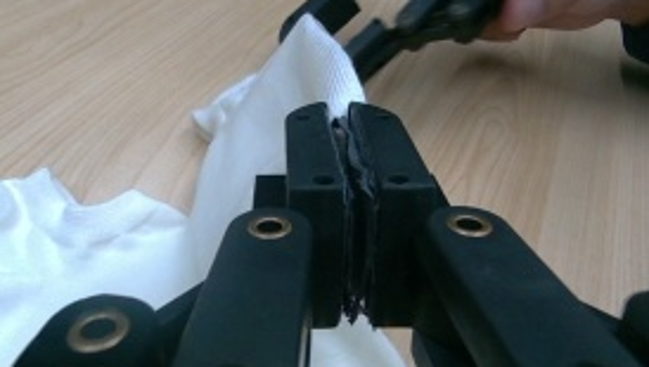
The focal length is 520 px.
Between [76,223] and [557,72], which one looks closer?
[76,223]

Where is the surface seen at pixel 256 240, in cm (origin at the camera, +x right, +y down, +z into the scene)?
(-1.0, 0.8, 7.2)

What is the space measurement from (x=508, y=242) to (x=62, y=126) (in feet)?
0.723

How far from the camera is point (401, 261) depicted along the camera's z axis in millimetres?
84

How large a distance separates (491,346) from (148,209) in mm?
175

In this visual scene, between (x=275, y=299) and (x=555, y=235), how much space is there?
20.6cm

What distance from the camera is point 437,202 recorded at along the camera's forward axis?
0.083 m

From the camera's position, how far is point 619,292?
219 mm

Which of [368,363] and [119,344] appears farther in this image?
[368,363]

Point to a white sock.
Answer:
(268, 114)

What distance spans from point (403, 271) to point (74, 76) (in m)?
0.235

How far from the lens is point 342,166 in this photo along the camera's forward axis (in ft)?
0.314

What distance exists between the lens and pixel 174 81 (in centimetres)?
26.9

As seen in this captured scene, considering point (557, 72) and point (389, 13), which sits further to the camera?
point (389, 13)

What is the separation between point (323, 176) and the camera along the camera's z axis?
3.40 inches

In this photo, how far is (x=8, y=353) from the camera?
15.9cm

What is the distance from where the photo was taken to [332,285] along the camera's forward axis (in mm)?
85

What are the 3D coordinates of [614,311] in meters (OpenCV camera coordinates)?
(0.116, 0.051, 0.212)
